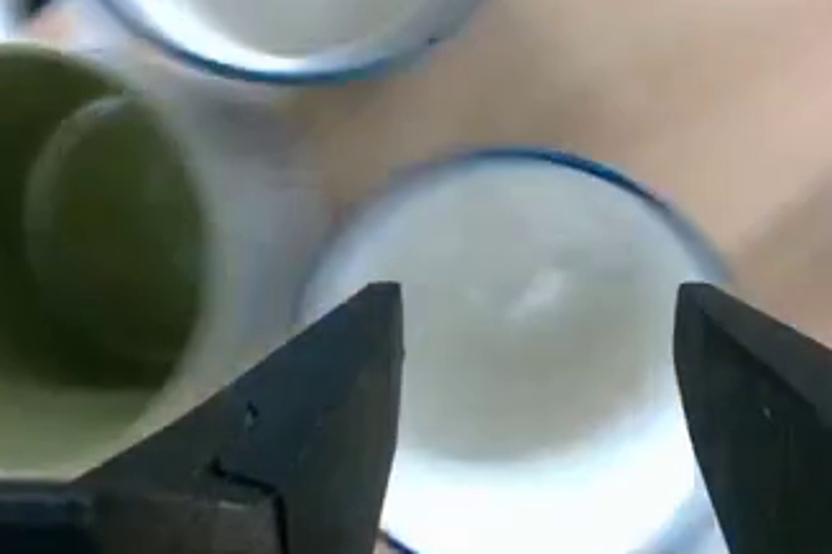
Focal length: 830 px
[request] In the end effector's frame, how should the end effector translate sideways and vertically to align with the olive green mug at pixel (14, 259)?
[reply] left by 14.5 centimeters and down by 4.9 centimeters
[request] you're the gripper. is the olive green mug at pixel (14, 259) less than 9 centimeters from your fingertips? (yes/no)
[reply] no
